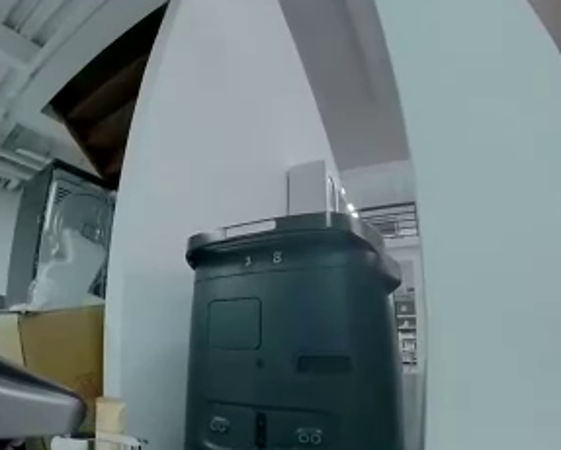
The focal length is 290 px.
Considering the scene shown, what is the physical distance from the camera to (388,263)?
711 mm

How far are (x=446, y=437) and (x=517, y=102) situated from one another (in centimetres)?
34.7

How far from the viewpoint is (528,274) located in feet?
0.707

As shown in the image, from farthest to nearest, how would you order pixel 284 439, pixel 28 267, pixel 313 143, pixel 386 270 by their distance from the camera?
pixel 313 143 → pixel 28 267 → pixel 386 270 → pixel 284 439

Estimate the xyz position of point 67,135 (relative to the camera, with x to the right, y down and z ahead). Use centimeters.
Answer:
(-180.0, -85.5, 230.4)

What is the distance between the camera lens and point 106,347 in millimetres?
746

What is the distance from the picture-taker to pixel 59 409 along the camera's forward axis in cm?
13.4

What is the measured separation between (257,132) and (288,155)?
0.466 m

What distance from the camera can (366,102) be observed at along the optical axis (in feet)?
15.935

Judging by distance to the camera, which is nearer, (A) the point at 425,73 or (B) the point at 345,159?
(A) the point at 425,73

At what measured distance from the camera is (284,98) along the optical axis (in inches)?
91.09

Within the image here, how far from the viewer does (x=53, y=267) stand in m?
1.347

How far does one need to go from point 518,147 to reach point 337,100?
199.60 inches

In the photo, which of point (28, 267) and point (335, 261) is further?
point (28, 267)

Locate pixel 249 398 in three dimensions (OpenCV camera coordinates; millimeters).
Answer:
(-75, 391, 594)

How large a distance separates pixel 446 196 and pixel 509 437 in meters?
0.231

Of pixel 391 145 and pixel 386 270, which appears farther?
pixel 391 145

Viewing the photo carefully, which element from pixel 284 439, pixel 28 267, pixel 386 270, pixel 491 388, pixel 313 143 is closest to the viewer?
pixel 491 388

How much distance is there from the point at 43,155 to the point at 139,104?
7.285 feet

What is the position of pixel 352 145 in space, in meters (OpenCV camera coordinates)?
(1.360, -1.543, 5.727)

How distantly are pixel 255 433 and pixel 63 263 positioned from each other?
1.433 m

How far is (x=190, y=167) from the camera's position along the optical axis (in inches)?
45.80

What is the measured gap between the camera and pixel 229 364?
2.122 ft
